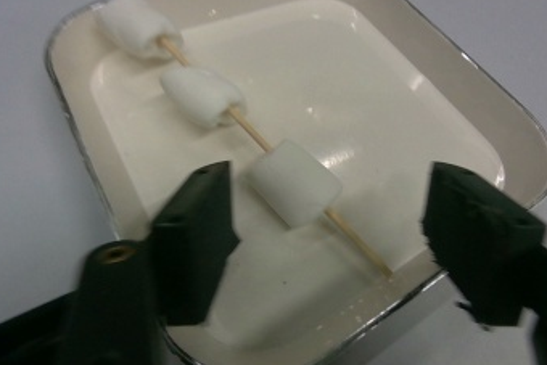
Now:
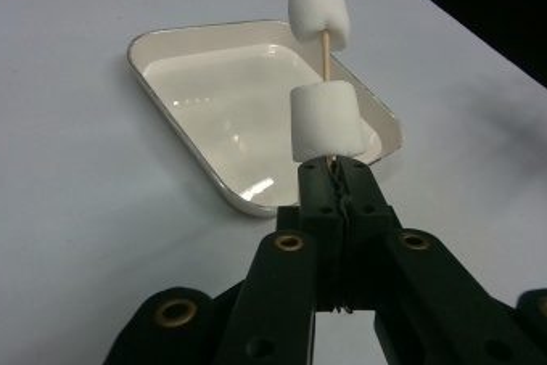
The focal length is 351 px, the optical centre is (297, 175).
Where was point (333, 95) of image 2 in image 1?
moved
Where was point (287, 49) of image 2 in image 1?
[342, 4]
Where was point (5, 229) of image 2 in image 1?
out of view
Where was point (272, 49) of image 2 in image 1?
[317, 9]
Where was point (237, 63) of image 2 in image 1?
[254, 39]
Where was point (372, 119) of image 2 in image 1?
[493, 128]
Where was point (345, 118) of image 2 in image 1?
moved
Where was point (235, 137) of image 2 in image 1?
hidden
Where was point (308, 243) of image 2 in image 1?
on the gripper
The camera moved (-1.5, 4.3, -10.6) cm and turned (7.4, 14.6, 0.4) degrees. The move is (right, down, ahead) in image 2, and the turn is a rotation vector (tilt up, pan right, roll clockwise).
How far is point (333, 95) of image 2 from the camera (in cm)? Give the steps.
Match in image 1: it moved, so can't triangulate
Depth by eye ≈ 9.6 cm
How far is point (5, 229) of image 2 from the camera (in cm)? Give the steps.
Match in image 1: out of view, so can't triangulate
Depth by eye ≈ 14.4 cm
